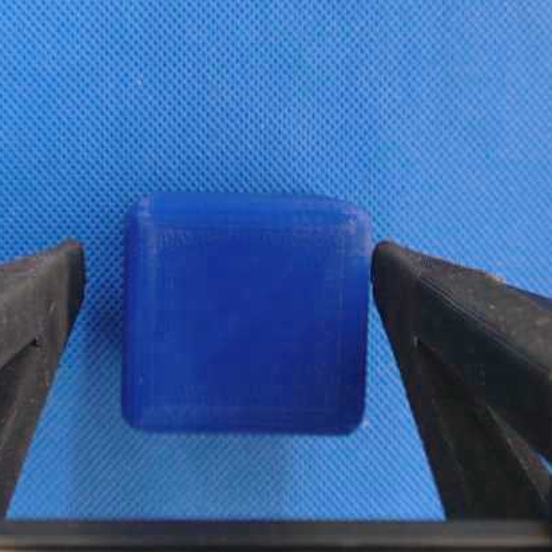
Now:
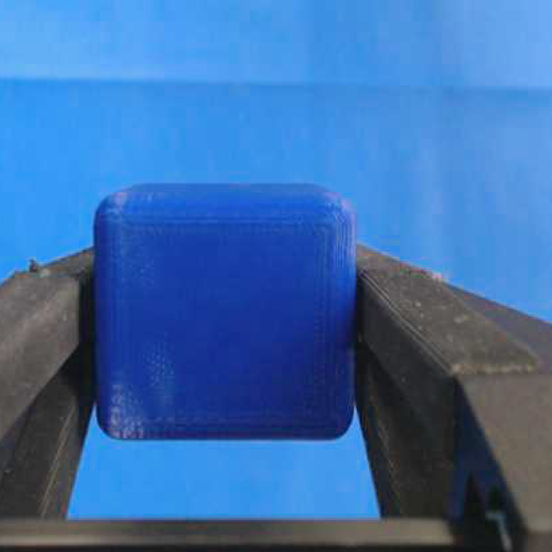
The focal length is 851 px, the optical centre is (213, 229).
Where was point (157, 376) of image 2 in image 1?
moved
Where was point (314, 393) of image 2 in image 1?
moved
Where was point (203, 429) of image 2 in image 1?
moved
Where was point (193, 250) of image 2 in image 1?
moved
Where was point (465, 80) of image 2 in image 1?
out of view
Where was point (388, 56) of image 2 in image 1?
out of view
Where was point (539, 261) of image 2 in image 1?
out of view
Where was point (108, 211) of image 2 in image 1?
moved
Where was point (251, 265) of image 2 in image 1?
moved
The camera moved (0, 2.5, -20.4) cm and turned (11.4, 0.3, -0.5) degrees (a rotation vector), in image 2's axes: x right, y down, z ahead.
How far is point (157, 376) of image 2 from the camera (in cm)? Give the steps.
Same point in image 1: it moved, so can't triangulate
Depth by eye: about 13.5 cm
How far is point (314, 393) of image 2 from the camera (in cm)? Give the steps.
Same point in image 1: it moved, so can't triangulate
Depth by eye: about 13.6 cm
